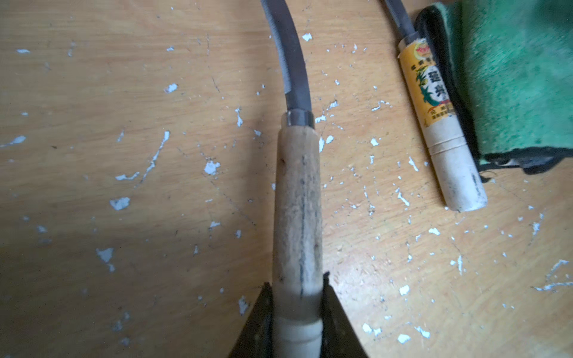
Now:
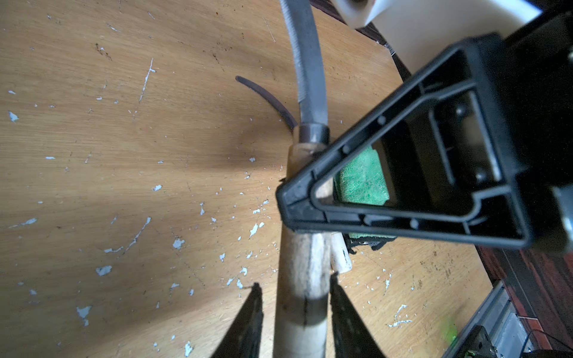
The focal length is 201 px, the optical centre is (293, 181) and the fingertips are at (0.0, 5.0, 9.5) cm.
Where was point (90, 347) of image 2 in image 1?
[121, 297]
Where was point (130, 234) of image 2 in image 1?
[146, 155]
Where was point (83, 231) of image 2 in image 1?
[85, 152]
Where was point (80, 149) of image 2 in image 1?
[58, 36]
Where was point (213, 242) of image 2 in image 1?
[260, 166]
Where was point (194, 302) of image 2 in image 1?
[243, 247]
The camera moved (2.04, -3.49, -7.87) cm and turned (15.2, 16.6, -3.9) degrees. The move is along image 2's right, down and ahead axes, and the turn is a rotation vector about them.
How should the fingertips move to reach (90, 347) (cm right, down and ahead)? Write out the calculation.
Match in image 1: (121, 297)
Lens distortion: small
Corrected for the turn = (121, 297) rotated by (-15.2, -16.6, 3.9) degrees = (-130, 450)
Shift in x = -130 - 90 = -220 px
Pixels from centre = -130 - 293 = -423 px
Depth = (focal length * move right - pixels from centre * move ahead) / shift = (201 * 2.04 - (-423) * (-7.87)) / (-220) = (410.04 - 3329.01) / (-220) = -2918.97 / (-220) = 13.3 cm
Right of the camera ~ -13.5 cm
Down from the camera ~ 10.3 cm
From the fingertips = (right, down, depth) - fingertips = (-13.5, 10.3, 13.3) - (0.0, 5.0, 9.5) = (-13.5, 5.3, 3.8) cm
Between the fingers? no
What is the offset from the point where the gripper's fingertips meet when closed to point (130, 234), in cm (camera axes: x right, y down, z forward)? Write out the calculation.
Match in image 1: (146, 155)
Lens distortion: small
Corrected for the turn = (146, 155) rotated by (-15.2, -16.6, 3.9) degrees = (32, 194)
Shift in x = 32 - 130 = -98 px
Pixels from centre = 32 - 293 = -261 px
Depth = (focal length * move right - pixels from centre * move ahead) / shift = (201 * 2.04 - (-261) * (-7.87)) / (-98) = (410.04 - 2054.07) / (-98) = -1644.03 / (-98) = 16.8 cm
Right of the camera ~ -13.7 cm
Down from the camera ~ 4.2 cm
From the fingertips = (right, down, depth) - fingertips = (-13.7, 4.2, 16.8) - (0.0, 5.0, 9.5) = (-13.7, -0.8, 7.3) cm
Between the fingers? no
